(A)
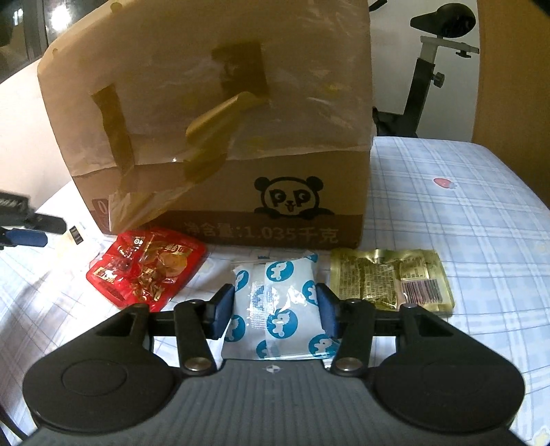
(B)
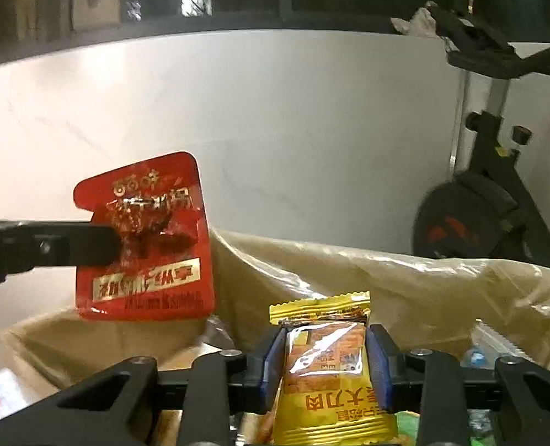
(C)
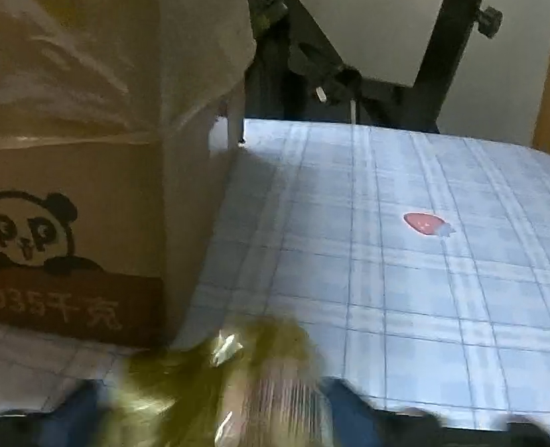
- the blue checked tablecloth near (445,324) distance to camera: 209 mm
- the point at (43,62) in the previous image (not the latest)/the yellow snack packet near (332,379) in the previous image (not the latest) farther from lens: the point at (43,62) in the previous image (not the latest)
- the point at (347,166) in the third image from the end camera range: 155 mm
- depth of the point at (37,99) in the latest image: 133 mm
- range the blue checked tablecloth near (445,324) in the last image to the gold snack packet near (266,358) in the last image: 111 mm
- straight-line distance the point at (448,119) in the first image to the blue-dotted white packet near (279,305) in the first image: 1173 mm
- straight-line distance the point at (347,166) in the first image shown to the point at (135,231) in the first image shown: 205 mm
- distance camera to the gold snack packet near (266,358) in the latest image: 131 mm
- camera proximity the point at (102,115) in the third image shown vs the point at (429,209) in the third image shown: the point at (102,115) in the third image shown
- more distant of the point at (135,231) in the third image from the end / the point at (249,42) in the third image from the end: the point at (135,231) in the third image from the end
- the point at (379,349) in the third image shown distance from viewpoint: 194 mm
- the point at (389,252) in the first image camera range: 184 mm
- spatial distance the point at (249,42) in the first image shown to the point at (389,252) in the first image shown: 174 mm
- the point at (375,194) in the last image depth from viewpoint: 312 mm
